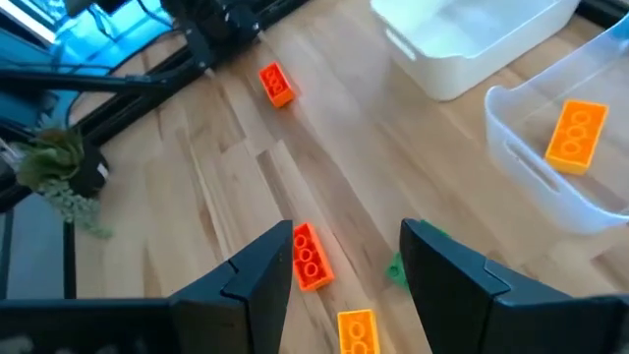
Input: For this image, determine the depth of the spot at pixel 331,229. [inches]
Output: ~13.9in
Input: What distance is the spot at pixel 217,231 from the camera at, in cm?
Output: ~40.2cm
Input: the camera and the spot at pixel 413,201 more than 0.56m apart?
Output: no
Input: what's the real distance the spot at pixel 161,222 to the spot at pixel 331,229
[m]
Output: ~0.249m
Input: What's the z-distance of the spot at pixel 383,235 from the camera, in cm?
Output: ~33.1cm
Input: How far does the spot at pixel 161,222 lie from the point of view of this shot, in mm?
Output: ~440mm
